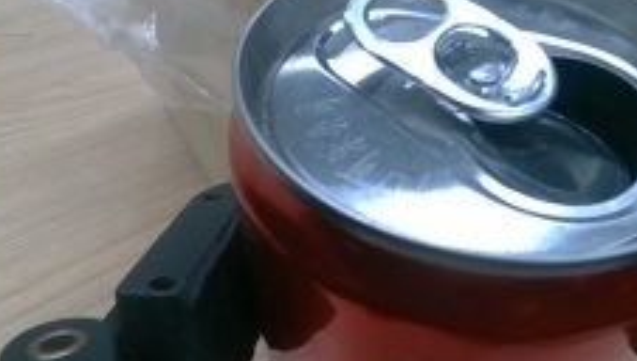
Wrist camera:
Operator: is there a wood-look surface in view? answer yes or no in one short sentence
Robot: yes, there's a light wood-grain surface on the left.
Operator: So how much further back is the surface at (218, 167) than the surface at (57, 339), then in cm?
Robot: about 17.5 cm
Operator: which is deeper the surface at (97, 136) or the red drink can at (472, 272)
Robot: the surface at (97, 136)
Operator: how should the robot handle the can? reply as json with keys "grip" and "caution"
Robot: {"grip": "hold it gently around the sides and keep it upright", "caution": "it's open, so tilting could spill anything inside and squeezing hard could dent it"}
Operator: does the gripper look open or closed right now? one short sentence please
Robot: only one black gripper-like part is visible, beside the can, so i can't tell for sure whether it's open or closed.
Operator: What distance separates the surface at (91, 117) from the camera in cm?
Robot: about 29.5 cm
